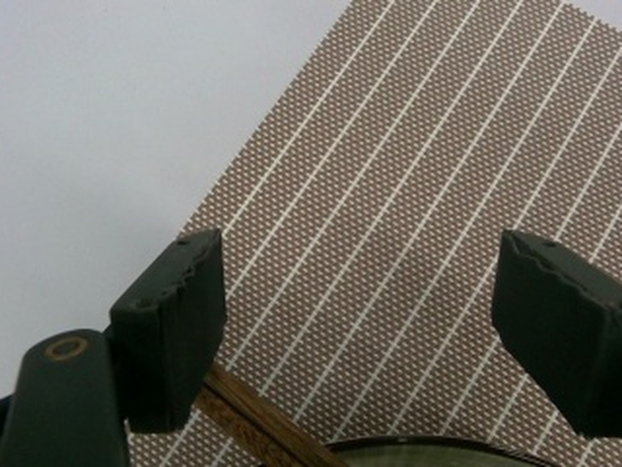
What's the distance to pixel 220,440 from the camera position? Answer: 12.4 cm
what is distance of pixel 601,123 to the camera Answer: 13.8 cm
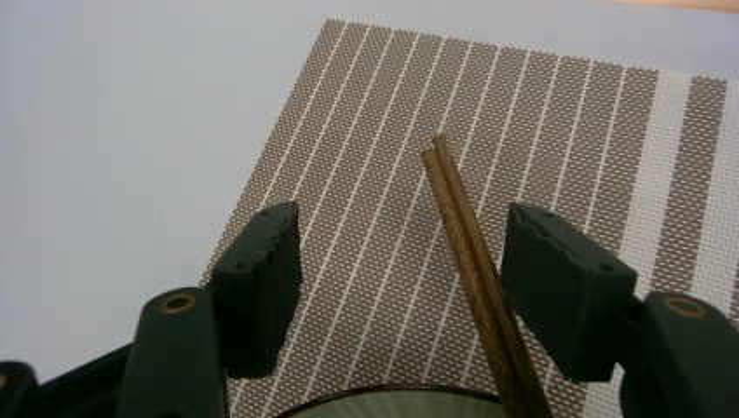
What's the distance to pixel 42,330 from the camera position? Answer: 17.2 cm
what is distance of pixel 74,101 to the camera Answer: 21.5 cm
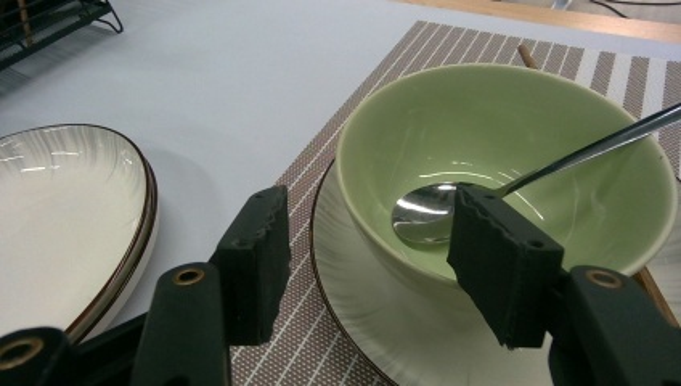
What's the distance to pixel 487,364 from the camera position? Answer: 14.7 cm
what is distance of pixel 635,147 to the camera Answer: 13.3 cm
